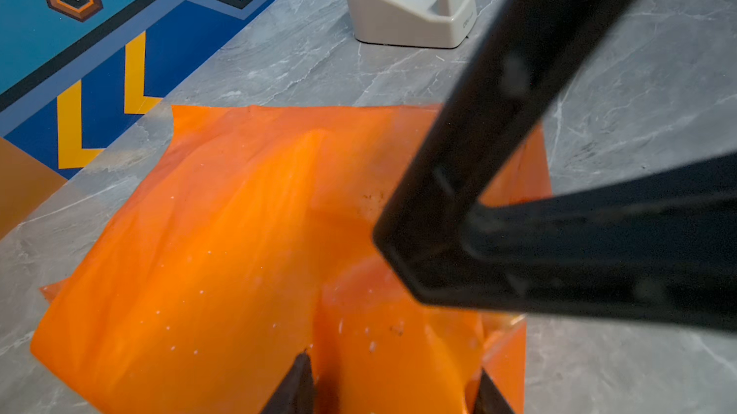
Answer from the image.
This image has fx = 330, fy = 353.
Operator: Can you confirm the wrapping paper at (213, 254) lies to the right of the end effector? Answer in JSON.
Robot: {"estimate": false}
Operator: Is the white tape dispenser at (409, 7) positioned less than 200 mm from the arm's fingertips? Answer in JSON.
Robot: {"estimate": false}
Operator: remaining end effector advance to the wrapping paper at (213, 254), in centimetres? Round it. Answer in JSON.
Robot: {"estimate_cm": 4}
